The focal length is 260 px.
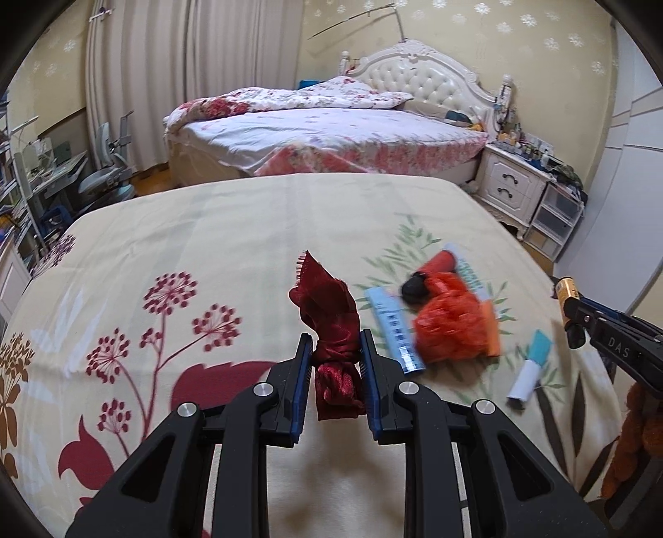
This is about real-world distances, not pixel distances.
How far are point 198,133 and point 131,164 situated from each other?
1.822 m

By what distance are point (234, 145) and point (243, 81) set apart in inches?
93.23

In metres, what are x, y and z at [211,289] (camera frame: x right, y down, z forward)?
(-0.109, 0.010, 0.206)

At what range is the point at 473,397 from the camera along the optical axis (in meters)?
0.149

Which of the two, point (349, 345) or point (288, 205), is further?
point (288, 205)

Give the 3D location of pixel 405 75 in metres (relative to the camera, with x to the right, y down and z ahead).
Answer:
(0.672, -1.928, 1.785)

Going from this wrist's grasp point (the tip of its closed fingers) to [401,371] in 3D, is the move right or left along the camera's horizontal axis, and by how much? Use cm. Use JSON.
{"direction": "right", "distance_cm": 2.5}

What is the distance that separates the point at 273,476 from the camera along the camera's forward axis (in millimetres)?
108

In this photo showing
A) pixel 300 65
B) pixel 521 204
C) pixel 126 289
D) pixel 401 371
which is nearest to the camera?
pixel 401 371

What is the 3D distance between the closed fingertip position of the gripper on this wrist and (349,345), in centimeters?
2.4

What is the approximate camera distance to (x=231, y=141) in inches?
27.27

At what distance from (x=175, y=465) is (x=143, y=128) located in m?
2.900

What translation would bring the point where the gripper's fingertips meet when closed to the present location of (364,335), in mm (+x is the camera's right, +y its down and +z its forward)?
(13, -9, -19)

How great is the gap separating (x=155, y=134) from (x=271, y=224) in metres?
2.705

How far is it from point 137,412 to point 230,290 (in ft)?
0.428

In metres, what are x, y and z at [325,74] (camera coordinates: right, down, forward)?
(-0.119, -2.558, 2.441)

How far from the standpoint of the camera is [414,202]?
35.2 cm

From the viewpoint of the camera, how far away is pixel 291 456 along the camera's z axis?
119mm

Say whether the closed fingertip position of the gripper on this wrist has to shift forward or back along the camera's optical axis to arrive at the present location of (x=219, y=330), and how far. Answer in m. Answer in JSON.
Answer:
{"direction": "forward", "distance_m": 0.047}

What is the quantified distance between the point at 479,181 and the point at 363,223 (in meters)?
1.774

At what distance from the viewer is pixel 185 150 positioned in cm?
129.0

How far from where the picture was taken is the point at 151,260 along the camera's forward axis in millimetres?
227

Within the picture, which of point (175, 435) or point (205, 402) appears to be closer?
point (175, 435)

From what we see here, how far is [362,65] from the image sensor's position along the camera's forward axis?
203.1 centimetres

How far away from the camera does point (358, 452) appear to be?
12.3cm

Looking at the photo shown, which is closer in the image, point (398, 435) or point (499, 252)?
point (398, 435)

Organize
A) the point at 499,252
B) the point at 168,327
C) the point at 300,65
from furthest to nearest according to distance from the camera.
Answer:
the point at 300,65 > the point at 499,252 > the point at 168,327
